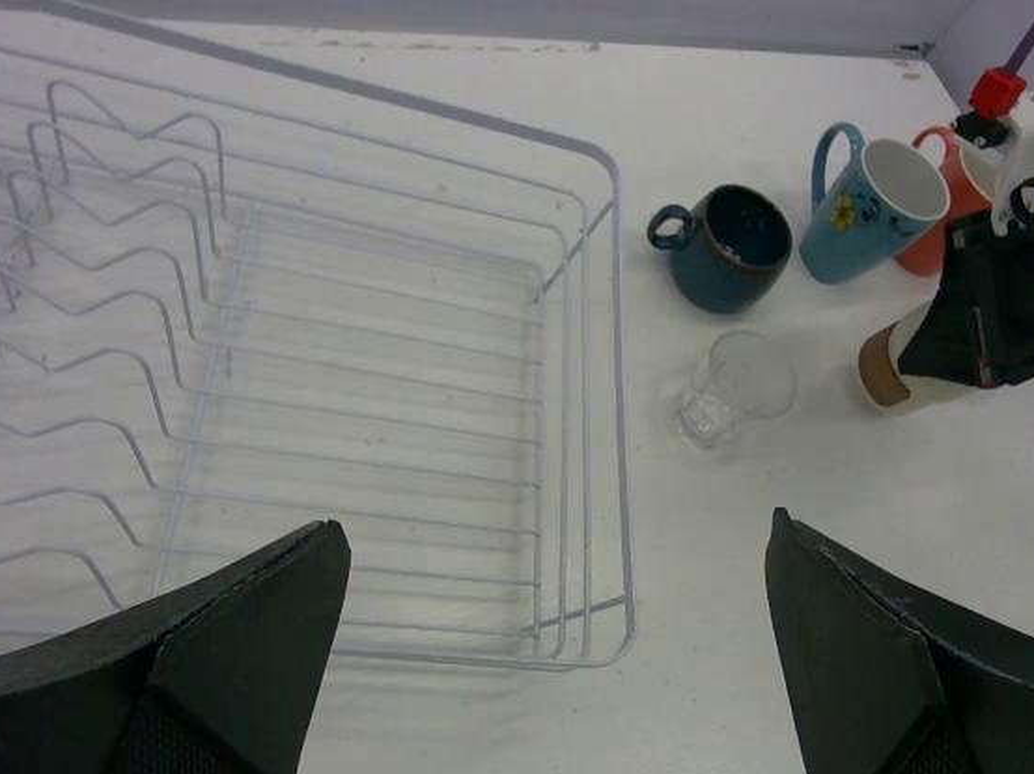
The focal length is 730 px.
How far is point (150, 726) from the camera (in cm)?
8.4
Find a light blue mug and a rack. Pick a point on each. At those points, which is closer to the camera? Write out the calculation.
Light blue mug: pixel (889, 194), depth: about 58.6 cm
Rack: pixel (264, 321), depth: about 44.3 cm
Depths: 44.3 < 58.6
Answer: rack
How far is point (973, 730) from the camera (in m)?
0.07
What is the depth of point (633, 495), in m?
0.48
